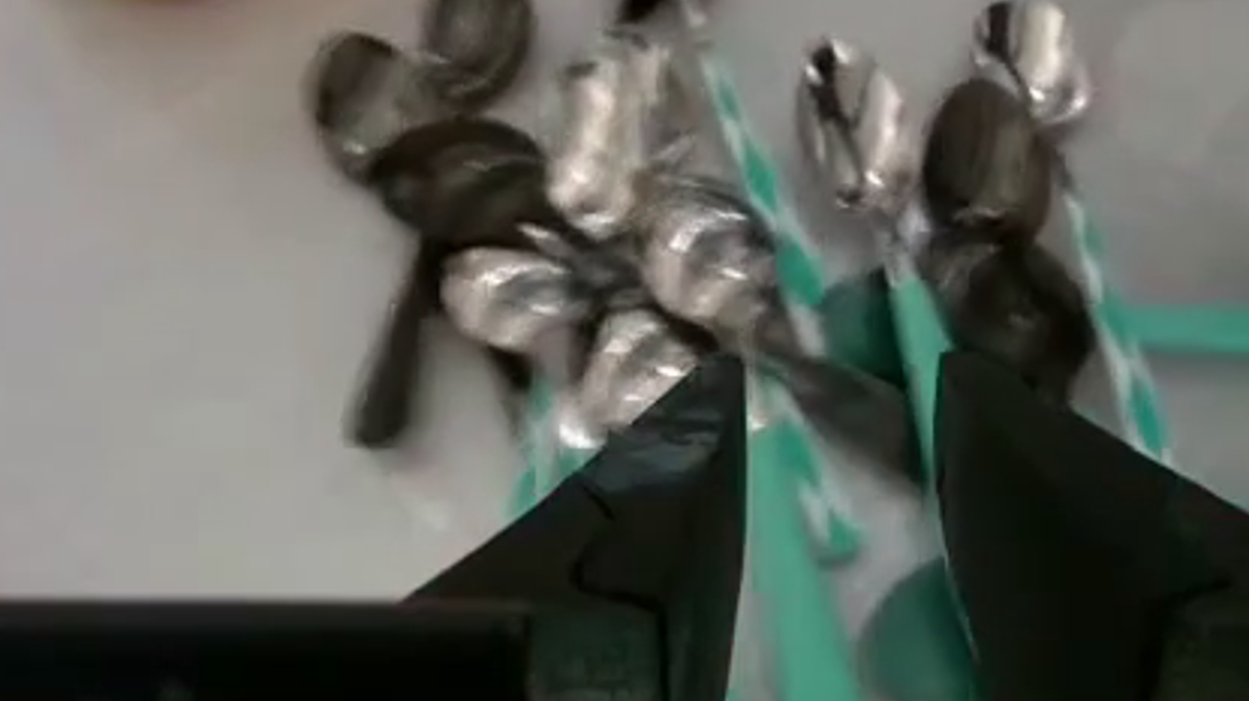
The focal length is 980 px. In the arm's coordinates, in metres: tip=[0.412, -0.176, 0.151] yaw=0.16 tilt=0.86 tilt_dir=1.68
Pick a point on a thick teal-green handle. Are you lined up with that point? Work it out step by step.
Thick teal-green handle: at (820, 690)
Spot straight below the gripper: (746, 606)
Gap right in the image ≈ 0.016 m
Gap up in the image ≈ -0.021 m
Image right, in the arm's axes = (cos(yaw), sin(yaw)) = (cos(0.16), sin(0.16)) = (0.987, 0.159)
Image up, in the arm's axes = (-sin(yaw), cos(yaw)) = (-0.159, 0.987)
Move = gap right × image right + gap up × image up = 0.016 × (0.987, 0.159) + (-0.021) × (-0.159, 0.987) = (0.019, -0.018) m
New position = tip + move = (0.412, -0.176) + (0.019, -0.018) = (0.431, -0.194) m
Distance to move = √(0.019² + (-0.018)²) = 0.026 m
Lined up (within 0.02 m)? 0.026 ≥ 0.02, so no
